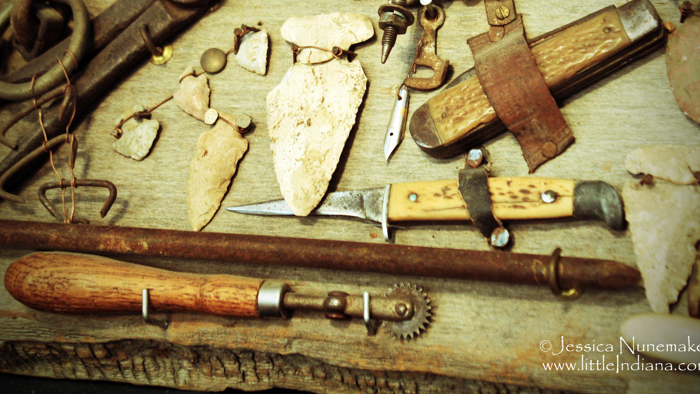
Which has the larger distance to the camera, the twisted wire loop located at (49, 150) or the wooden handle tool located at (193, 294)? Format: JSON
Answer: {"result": "twisted wire loop"}
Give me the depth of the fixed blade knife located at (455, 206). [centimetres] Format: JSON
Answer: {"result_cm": 24.3}
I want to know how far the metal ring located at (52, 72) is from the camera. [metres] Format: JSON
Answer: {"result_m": 0.305}
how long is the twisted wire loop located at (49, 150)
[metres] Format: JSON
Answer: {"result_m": 0.070}
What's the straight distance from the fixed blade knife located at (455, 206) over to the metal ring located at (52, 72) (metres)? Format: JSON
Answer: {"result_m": 0.186}
